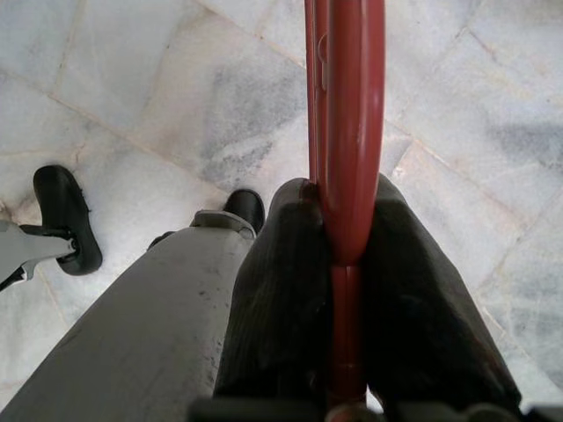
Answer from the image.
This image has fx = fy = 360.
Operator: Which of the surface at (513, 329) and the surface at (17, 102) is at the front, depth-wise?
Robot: surface at (17, 102)
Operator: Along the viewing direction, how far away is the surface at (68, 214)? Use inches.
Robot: 24.1
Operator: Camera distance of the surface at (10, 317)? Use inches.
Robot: 25.7
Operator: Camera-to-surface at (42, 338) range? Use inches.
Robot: 26.1
